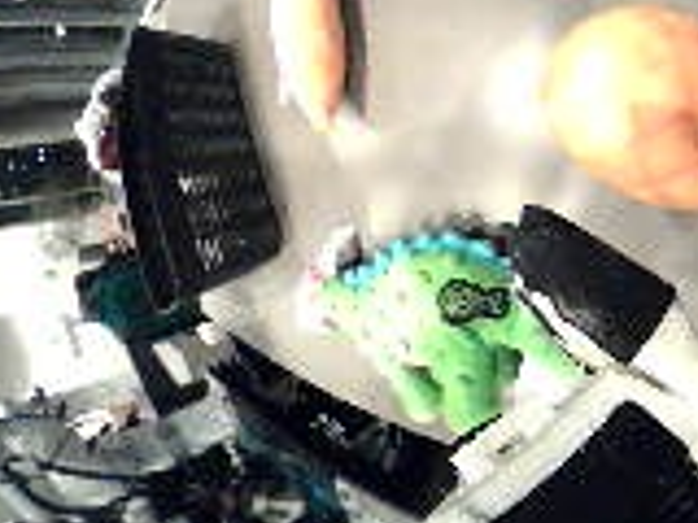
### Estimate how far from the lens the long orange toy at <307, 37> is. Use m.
0.221 m.

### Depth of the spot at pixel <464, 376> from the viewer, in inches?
7.4 in.

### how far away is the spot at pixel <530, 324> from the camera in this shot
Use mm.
171 mm.

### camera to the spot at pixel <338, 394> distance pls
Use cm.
45.6 cm.

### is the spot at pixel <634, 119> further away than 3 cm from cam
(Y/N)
Y.

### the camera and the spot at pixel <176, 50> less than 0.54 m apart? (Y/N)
Y.

